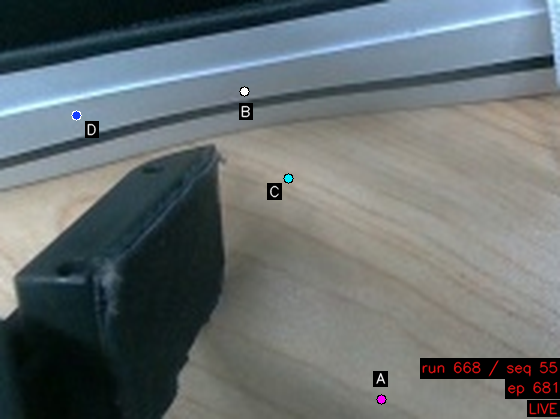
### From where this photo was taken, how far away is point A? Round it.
10 cm

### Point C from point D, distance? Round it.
4 cm

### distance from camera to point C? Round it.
12 cm

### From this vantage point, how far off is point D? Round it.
10 cm

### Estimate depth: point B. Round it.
10 cm

